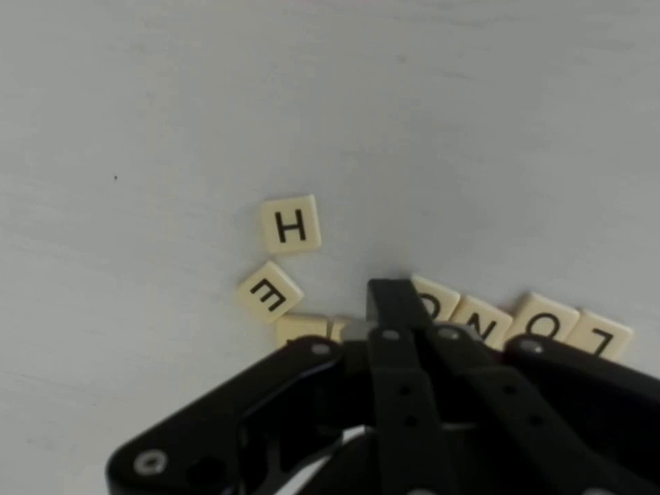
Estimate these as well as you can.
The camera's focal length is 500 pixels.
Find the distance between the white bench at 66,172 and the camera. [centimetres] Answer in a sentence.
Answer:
The camera is separated from the white bench at 66,172 by 17.2 centimetres.
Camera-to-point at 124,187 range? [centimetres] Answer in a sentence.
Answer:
Looking through the camera, the point at 124,187 is about 17.3 centimetres away.
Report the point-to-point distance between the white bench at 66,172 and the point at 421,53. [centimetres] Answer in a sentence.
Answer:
The real-world distance between the white bench at 66,172 and the point at 421,53 is approximately 12.5 centimetres.
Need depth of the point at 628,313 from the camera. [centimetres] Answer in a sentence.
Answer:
The point at 628,313 sits 17.7 centimetres from the camera.
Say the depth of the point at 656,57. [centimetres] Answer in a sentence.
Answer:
Along the camera's viewing axis, the point at 656,57 is 14.7 centimetres out.
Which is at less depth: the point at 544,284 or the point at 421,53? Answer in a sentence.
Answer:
Comparing the point at 544,284 and the point at 421,53, the smaller distance from the camera belongs to the point at 421,53.
